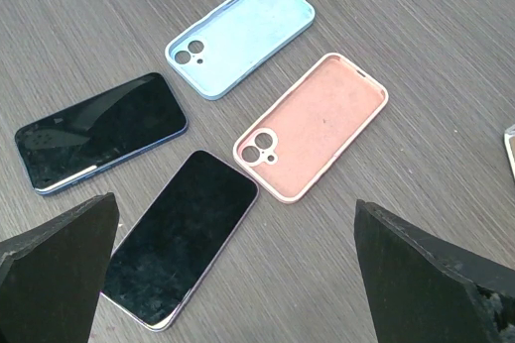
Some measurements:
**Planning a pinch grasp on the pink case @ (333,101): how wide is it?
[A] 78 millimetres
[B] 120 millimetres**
A

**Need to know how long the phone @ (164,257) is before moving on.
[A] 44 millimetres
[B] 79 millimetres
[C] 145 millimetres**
C

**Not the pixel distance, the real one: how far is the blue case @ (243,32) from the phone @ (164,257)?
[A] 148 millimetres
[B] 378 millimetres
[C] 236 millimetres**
C

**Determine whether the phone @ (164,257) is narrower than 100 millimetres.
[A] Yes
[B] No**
A

